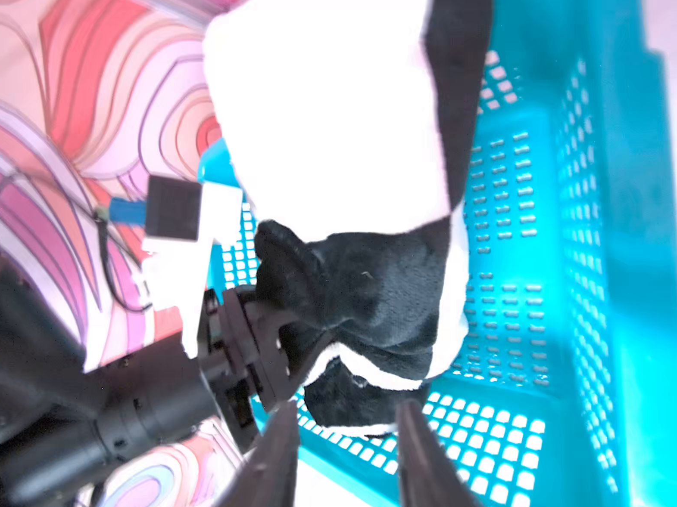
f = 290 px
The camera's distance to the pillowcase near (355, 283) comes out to 6 inches.
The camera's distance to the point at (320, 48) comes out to 5 inches.
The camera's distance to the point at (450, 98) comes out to 5 inches.
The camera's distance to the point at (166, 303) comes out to 7 inches.
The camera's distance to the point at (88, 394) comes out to 7 inches.
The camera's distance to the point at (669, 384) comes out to 3 inches.
